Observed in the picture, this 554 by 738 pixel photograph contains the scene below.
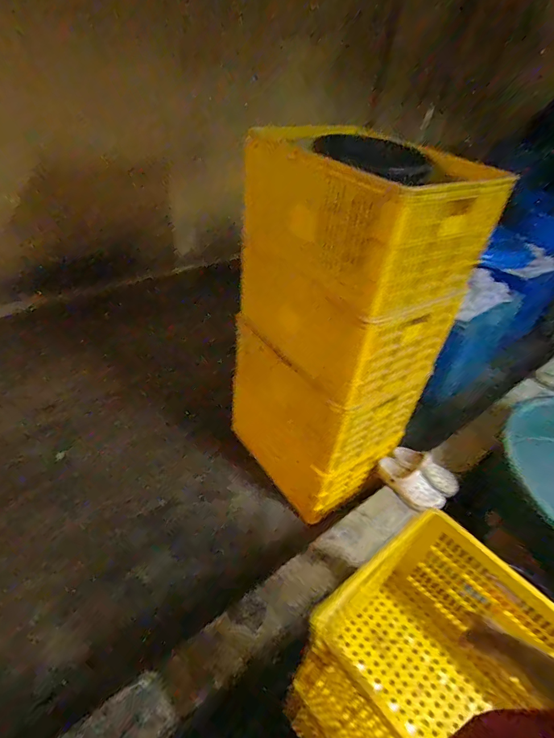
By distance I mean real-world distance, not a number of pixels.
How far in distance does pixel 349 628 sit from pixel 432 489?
590mm

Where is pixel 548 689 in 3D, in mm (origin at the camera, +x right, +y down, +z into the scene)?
(617, 728, 916)

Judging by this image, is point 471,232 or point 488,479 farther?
point 488,479

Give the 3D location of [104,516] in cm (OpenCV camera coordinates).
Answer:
(-55.6, 47.5, 129.9)

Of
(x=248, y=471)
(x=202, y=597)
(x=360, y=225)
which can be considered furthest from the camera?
(x=248, y=471)

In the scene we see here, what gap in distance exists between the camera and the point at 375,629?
39.44 inches

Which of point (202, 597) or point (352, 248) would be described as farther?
point (202, 597)

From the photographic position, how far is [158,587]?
116.2cm

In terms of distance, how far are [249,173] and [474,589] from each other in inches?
46.05

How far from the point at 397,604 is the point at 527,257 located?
1.702m

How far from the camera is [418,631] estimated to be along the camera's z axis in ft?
3.307

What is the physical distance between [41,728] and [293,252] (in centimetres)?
121.3

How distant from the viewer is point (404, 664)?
3.150 ft

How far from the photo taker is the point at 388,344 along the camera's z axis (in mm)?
1098

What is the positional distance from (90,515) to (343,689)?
0.886 m

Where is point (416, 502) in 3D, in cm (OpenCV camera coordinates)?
(47.9, 45.7, 138.3)

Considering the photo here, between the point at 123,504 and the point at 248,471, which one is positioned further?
the point at 248,471

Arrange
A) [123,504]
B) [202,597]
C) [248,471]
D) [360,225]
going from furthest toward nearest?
1. [248,471]
2. [123,504]
3. [202,597]
4. [360,225]

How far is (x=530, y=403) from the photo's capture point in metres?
1.567

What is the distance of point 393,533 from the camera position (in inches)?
51.87

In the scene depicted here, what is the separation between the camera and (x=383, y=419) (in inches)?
52.08

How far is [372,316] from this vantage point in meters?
0.981

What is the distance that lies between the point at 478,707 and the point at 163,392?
4.378 ft
